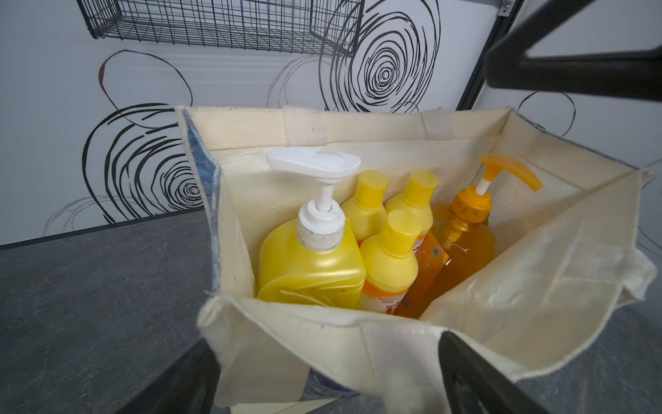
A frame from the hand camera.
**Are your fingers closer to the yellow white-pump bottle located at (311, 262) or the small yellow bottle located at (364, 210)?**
The yellow white-pump bottle.

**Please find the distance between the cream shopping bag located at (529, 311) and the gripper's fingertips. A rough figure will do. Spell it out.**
Fourteen centimetres.

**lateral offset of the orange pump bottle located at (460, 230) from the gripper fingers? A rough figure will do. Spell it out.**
Right by fifteen centimetres.

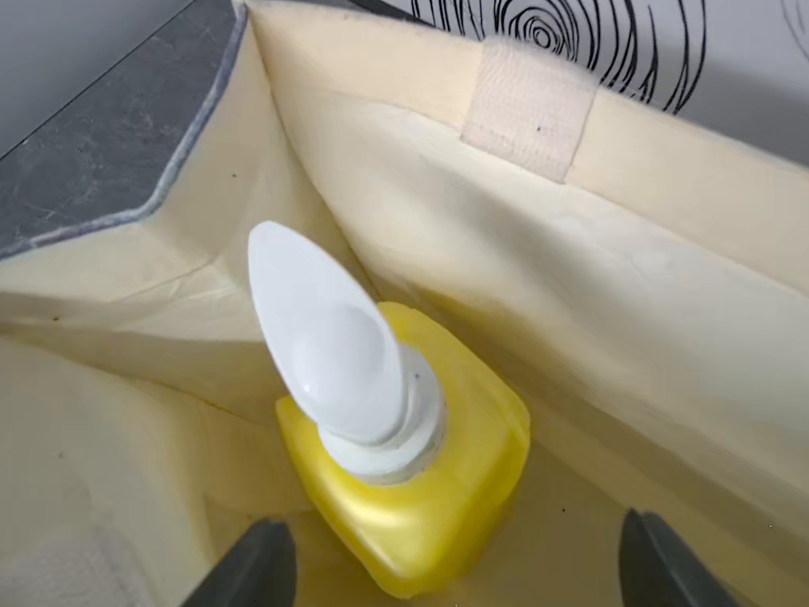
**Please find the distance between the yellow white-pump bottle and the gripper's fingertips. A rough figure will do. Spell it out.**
Four centimetres.

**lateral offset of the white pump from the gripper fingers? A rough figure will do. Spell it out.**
Left by two centimetres.

